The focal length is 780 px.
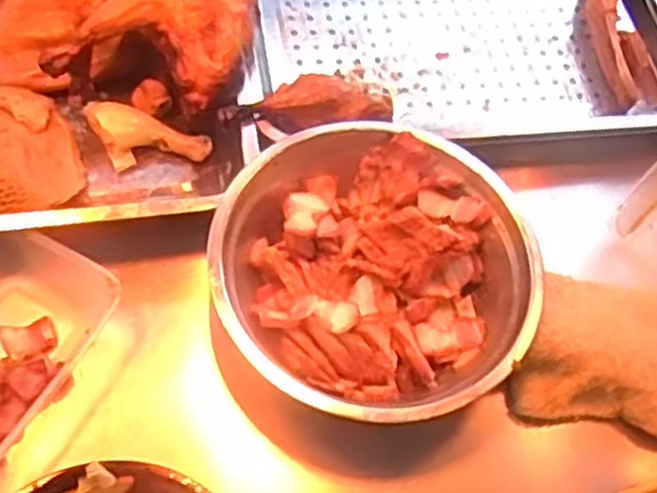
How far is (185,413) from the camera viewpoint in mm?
558

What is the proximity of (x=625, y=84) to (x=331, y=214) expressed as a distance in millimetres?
282

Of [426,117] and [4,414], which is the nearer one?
[4,414]

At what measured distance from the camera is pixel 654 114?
26.14 inches

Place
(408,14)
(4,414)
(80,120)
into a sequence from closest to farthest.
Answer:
1. (4,414)
2. (80,120)
3. (408,14)

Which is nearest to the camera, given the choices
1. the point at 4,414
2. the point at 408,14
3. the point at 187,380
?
the point at 4,414

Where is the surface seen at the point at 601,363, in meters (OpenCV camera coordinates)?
(0.185, 0.079, 0.528)

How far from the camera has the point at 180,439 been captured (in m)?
0.55

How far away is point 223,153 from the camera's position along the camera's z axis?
615 mm

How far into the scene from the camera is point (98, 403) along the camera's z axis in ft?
1.76

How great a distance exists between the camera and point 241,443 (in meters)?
0.58

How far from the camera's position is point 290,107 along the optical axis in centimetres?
58.7

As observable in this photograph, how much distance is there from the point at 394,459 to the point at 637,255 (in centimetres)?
25.2

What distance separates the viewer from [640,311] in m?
0.57

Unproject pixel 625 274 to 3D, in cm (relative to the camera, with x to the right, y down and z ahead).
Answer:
(23.3, 2.2, 60.6)

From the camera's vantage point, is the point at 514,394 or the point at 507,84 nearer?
the point at 514,394

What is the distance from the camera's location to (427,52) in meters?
0.69

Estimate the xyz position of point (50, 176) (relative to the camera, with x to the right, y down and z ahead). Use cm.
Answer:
(-20.4, -5.2, 57.5)

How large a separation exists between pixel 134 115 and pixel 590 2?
1.400 feet

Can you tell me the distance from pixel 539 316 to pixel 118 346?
0.951ft

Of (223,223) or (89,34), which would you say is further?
(89,34)

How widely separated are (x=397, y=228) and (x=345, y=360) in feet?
0.34

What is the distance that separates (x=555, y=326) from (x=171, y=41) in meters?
0.34
